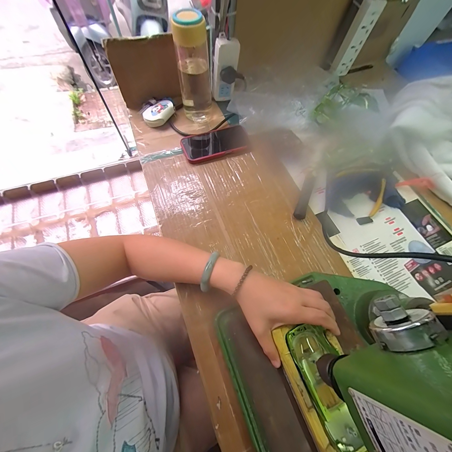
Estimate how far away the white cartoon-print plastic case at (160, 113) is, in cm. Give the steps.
Edges: (145, 122), (174, 106)
Real span ≈ 8.4 cm
Apparent span = sqrt((174 - 145)^2 + (122 - 106)^2) = 33 px
Focal length ≈ 200 px
Depth = focal length * real span / apparent span = 200 * 8.4 / 33 = 50.9 cm
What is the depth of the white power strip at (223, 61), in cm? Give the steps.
Edges: (224, 35), (218, 101)
Real span ≈ 16.6 cm
Apparent span = sqrt((224 - 218)^2 + (101 - 35)^2) = 66 px
Depth = focal length * real span / apparent span = 200 * 16.6 / 66 = 50.3 cm
